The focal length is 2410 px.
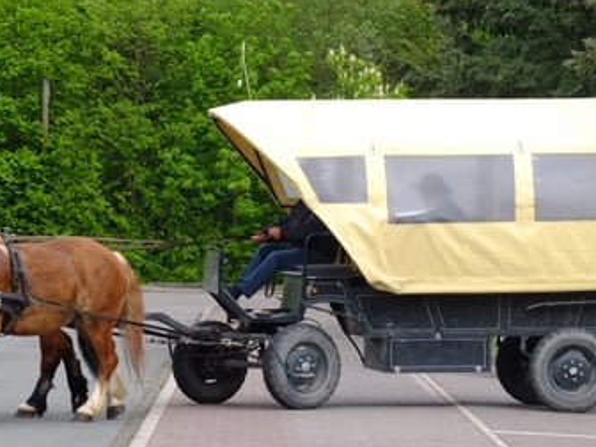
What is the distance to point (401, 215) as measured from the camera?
2320cm

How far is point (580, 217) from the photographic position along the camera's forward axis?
23.7 m

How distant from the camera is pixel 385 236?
23.1 m

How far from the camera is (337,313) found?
23.8m

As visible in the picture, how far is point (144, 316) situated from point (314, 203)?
6.43ft

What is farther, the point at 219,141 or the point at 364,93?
the point at 219,141

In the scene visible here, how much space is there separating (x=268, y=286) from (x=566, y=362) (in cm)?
302

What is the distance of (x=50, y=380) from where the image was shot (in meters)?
22.2

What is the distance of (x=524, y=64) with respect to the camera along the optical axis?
144 feet

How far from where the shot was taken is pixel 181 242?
25.2 meters

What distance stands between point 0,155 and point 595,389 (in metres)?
57.2

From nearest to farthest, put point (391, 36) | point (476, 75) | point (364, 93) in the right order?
1. point (476, 75)
2. point (364, 93)
3. point (391, 36)

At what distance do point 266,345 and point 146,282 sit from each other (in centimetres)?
5595

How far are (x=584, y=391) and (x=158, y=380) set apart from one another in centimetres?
630

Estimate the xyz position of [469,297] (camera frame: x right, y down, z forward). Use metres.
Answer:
(1.67, 0.72, 23.66)

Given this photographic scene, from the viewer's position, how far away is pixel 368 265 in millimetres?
22945

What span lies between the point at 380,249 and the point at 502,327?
158cm

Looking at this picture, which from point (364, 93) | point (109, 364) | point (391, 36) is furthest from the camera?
point (391, 36)

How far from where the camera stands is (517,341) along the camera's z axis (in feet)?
82.4

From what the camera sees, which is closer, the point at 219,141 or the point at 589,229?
the point at 589,229

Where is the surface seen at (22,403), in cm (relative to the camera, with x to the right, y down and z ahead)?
(-273, 178, 2374)

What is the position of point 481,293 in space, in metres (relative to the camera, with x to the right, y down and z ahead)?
(1.78, 0.68, 23.45)

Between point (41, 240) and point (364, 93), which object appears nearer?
point (41, 240)
